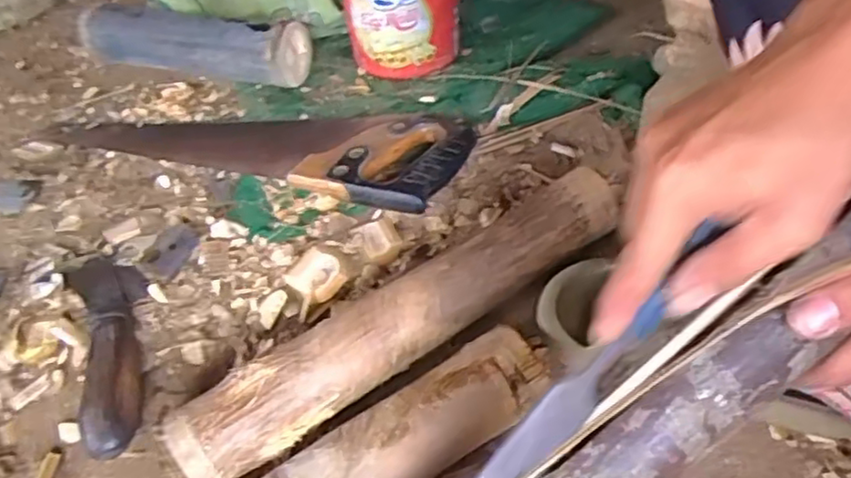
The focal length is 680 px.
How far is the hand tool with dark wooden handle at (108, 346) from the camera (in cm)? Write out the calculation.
Endpoints: (100, 256), (119, 453)
Physical size ≈ 16.7 cm
Size in pixels = √((119 − 100)² + (453 − 256)²) = 198 px
Depth = focal length × physical size ÷ size in pixels = 680 × 16.7 ÷ 198 = 57.4 cm
